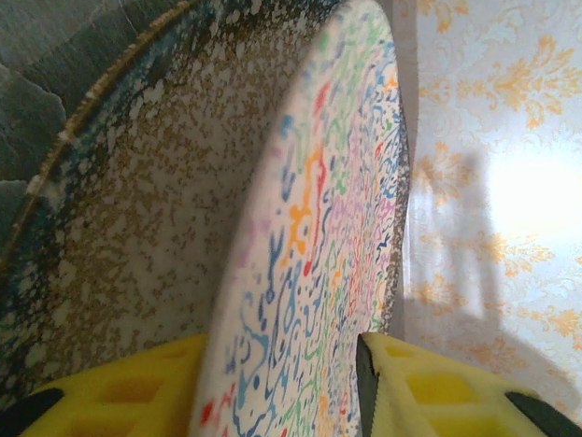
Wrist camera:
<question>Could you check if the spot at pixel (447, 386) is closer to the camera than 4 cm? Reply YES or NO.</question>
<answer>NO</answer>
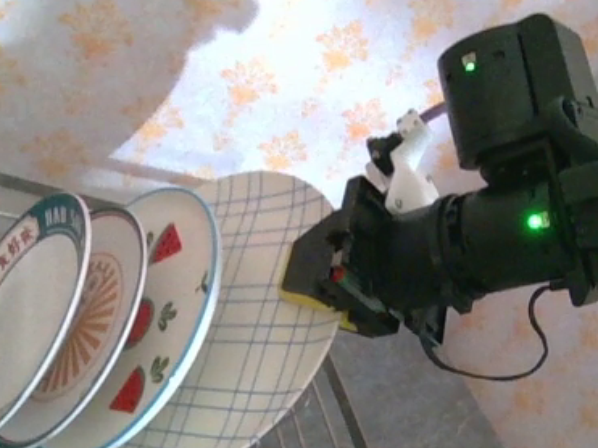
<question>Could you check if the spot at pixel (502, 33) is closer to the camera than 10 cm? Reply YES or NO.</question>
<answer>NO</answer>
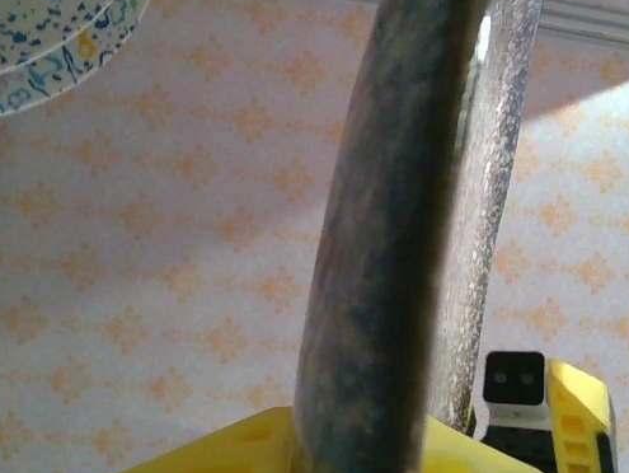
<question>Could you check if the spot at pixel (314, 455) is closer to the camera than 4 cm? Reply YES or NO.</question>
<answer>NO</answer>
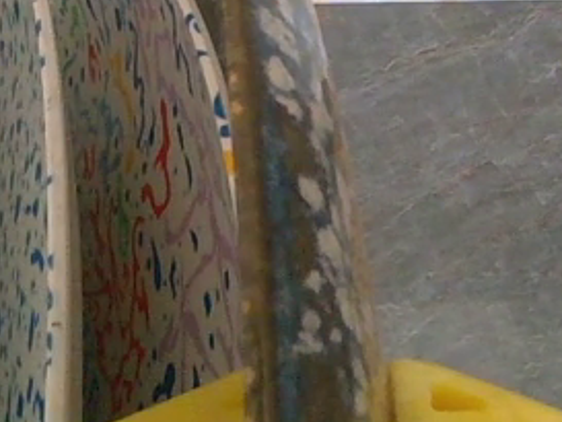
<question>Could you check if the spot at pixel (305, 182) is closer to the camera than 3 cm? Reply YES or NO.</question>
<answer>NO</answer>
